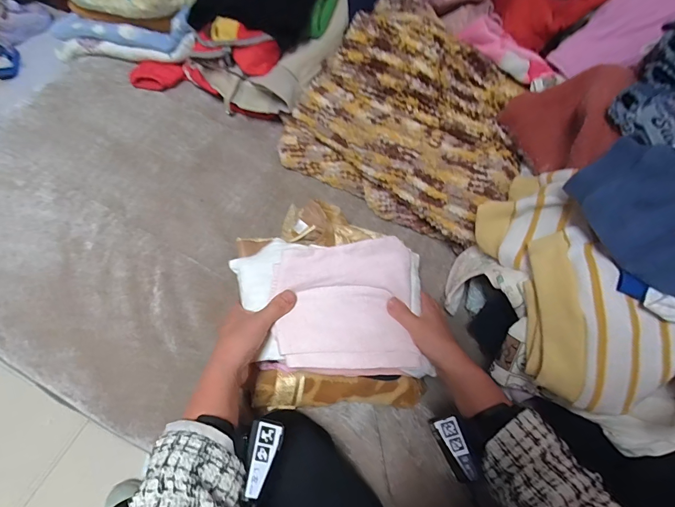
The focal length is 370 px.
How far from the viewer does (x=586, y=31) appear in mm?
610

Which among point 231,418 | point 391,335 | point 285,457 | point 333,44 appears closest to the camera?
point 231,418

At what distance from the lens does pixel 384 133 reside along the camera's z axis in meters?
0.575

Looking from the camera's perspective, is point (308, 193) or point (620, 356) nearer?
point (620, 356)

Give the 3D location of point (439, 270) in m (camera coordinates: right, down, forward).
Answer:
(0.164, 0.027, 0.617)

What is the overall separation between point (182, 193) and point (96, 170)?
15.8cm

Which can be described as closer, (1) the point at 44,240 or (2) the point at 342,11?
(1) the point at 44,240

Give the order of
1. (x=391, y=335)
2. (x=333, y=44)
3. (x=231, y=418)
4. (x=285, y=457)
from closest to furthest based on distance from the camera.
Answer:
(x=231, y=418), (x=285, y=457), (x=391, y=335), (x=333, y=44)

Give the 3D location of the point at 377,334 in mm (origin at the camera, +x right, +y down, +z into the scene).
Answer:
(48, 101, 466)

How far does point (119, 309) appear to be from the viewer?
507mm

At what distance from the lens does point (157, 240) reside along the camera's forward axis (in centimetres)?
56.6

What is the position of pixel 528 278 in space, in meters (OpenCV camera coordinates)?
(0.216, 0.029, 0.439)

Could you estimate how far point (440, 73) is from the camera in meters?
0.572

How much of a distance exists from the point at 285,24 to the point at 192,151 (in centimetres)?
26.7

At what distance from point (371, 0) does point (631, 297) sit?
606mm

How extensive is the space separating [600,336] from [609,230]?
105 millimetres

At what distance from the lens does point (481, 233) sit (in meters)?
0.504

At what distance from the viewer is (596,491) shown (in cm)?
36.3

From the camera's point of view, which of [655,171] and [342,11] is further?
[342,11]

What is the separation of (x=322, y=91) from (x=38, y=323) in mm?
548

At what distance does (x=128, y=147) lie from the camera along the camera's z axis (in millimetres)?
644

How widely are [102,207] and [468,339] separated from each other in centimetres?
61.7

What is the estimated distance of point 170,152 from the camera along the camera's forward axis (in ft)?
2.150
